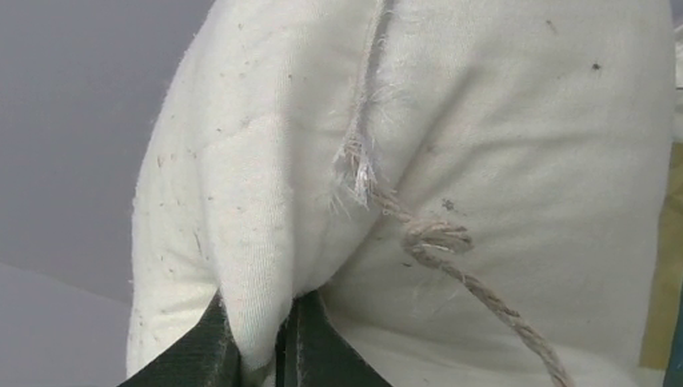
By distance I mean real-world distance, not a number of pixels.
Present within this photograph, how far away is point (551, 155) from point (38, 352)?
2.418ft

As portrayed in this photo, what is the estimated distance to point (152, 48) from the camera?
20.00 inches

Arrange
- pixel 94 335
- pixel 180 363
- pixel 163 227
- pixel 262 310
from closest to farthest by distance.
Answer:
1. pixel 180 363
2. pixel 262 310
3. pixel 163 227
4. pixel 94 335

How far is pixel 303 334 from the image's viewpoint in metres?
0.099

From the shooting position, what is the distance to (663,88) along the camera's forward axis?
0.157 m

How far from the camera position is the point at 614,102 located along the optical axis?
0.147m

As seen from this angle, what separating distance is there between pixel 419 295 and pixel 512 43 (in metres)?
0.062

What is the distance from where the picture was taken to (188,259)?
144mm

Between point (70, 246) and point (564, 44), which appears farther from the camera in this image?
point (70, 246)

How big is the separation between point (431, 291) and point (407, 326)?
1.1 cm

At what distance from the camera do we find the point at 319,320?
4.21 inches

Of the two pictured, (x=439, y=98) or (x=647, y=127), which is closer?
(x=439, y=98)

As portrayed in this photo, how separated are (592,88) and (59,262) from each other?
29.42 inches

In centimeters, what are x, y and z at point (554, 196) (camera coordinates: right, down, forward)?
(5.1, 0.1, 14.2)

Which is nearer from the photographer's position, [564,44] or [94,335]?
[564,44]

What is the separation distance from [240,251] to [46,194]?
613mm

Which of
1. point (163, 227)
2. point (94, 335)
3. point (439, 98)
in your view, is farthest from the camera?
point (94, 335)

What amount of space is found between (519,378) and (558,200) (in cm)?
4.8

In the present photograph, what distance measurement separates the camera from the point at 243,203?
115mm

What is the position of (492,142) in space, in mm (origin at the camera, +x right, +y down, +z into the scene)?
(34, -12, 135)

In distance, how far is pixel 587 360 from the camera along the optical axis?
0.524ft

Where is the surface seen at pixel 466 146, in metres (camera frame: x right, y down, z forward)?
(0.028, -0.011, 0.133)

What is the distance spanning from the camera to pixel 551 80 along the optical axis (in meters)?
0.139
